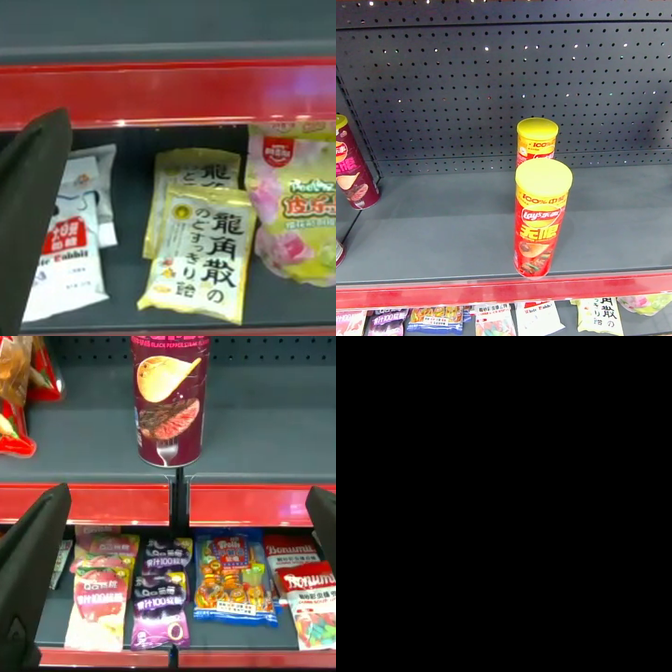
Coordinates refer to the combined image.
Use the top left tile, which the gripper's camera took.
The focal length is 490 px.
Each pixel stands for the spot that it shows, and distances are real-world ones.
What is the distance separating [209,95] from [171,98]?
0.078 ft

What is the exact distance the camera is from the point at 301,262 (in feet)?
2.002

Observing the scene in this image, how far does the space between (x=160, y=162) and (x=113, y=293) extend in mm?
218

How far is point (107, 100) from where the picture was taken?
304 mm

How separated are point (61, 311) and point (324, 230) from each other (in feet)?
1.139

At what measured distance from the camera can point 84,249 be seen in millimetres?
667

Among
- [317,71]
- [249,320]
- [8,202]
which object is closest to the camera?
[8,202]

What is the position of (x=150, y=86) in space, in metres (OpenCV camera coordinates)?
(-0.010, -0.050, 0.298)

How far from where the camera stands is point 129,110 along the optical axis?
30.5 centimetres

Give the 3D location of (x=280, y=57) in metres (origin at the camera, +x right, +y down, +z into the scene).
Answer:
(0.068, -0.067, 0.286)

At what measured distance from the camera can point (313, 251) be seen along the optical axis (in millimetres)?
595

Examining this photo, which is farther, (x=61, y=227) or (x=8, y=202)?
(x=61, y=227)

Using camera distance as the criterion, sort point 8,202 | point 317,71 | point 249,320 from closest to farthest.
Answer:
point 8,202
point 317,71
point 249,320

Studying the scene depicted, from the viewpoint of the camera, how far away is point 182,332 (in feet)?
2.036

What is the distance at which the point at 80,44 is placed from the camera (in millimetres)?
300

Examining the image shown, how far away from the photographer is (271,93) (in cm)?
29.3

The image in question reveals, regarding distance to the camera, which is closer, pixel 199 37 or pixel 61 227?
pixel 199 37

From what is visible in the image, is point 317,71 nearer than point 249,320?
Yes

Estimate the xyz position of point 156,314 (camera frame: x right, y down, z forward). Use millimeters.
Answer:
(-14, 186, 633)

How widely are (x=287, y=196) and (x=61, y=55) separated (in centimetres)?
34.8

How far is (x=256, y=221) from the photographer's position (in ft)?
2.270

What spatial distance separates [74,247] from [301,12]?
465 millimetres

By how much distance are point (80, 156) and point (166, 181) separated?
0.136 meters
